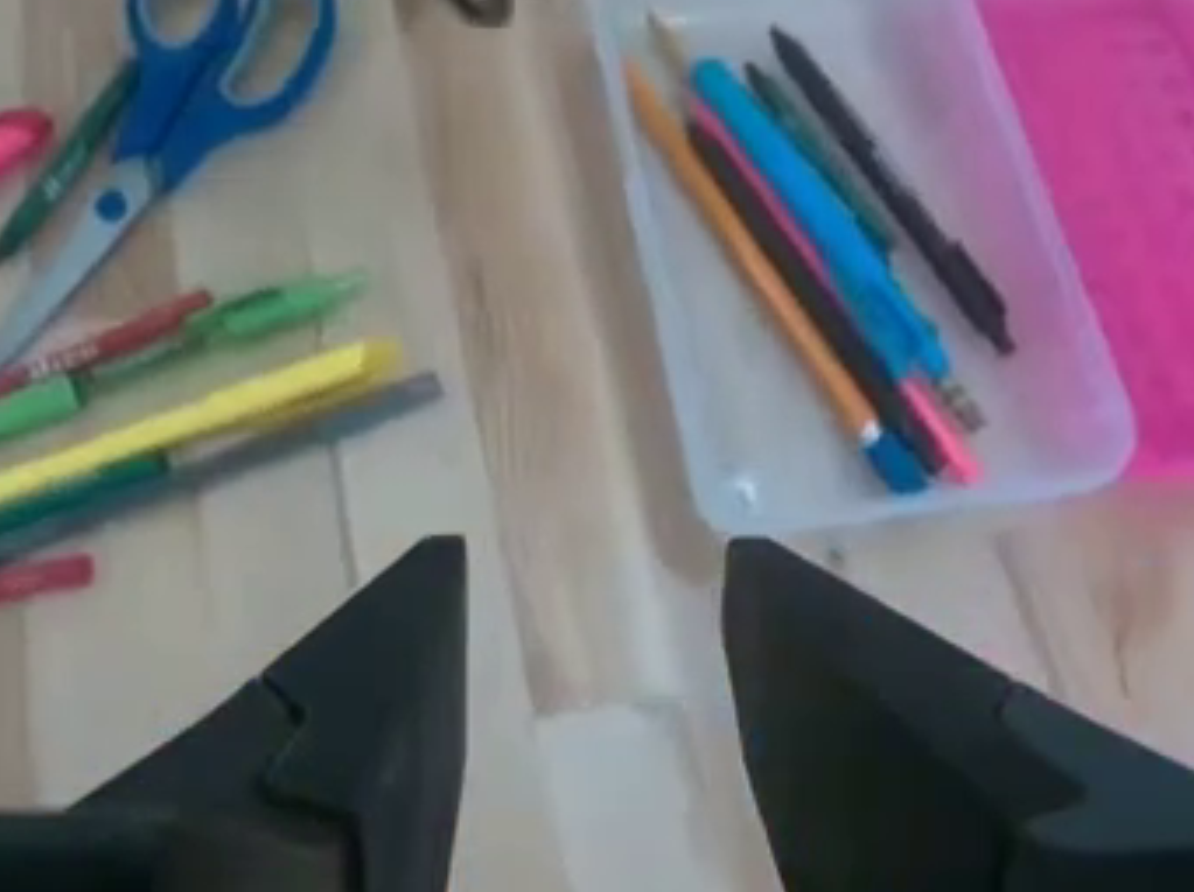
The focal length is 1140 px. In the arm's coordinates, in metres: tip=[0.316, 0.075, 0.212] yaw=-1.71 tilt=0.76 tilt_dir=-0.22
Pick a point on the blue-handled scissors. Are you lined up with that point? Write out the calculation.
Blue-handled scissors: at (201, 103)
Where the gripper would land if lowered vertically: (459, 762)
Offset right in the image ≈ -0.092 m
Offset up in the image ≈ 0.213 m
Image right, in the arm's axes = (cos(yaw), sin(yaw)) = (cos(-1.71), sin(-1.71)) = (-0.139, -0.990)
Image up, in the arm's axes = (-sin(yaw), cos(yaw)) = (0.990, -0.139)
Move = offset right × image right + offset up × image up = -0.092 × (-0.139, -0.990) + 0.213 × (0.990, -0.139) = (0.224, 0.061) m
New position = tip + move = (0.316, 0.075) + (0.224, 0.061) = (0.540, 0.136) m
Distance to move = √(0.224² + 0.061²) = 0.232 m
Lined up (within 0.02 m)? 0.232 ≥ 0.02, so no
